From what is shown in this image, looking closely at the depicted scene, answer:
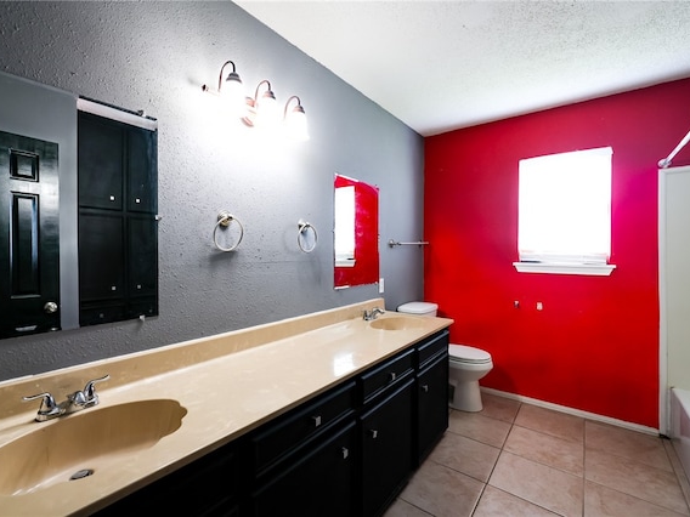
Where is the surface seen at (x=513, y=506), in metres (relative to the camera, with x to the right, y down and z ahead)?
(0.85, 1.26, 1.68)

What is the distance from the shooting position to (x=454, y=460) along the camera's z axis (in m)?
2.04

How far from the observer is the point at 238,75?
4.94 ft

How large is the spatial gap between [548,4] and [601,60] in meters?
0.74

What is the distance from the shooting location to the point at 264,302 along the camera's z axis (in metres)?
1.68

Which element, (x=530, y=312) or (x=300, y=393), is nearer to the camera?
(x=300, y=393)

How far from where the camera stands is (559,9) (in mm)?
1612

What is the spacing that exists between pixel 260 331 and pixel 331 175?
1.09 metres

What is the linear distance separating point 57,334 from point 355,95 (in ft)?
7.10

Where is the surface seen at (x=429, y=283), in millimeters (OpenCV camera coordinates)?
(837, 251, 3297)

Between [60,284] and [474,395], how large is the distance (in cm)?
277

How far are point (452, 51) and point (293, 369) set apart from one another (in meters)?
1.95

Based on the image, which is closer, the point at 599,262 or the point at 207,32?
the point at 207,32

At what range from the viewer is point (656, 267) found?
7.69 feet

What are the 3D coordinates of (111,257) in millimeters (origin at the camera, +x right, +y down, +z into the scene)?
(-828, -1, 1126)

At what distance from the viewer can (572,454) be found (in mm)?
2131

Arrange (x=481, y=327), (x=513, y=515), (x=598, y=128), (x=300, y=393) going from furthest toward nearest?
1. (x=481, y=327)
2. (x=598, y=128)
3. (x=513, y=515)
4. (x=300, y=393)

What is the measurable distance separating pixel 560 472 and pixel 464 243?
1807 mm

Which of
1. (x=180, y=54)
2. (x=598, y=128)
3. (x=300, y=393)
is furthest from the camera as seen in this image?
(x=598, y=128)

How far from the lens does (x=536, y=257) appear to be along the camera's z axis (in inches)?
109

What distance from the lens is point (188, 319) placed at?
4.44ft

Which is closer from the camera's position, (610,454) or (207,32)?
(207,32)

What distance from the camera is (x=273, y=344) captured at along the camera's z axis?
5.50 feet
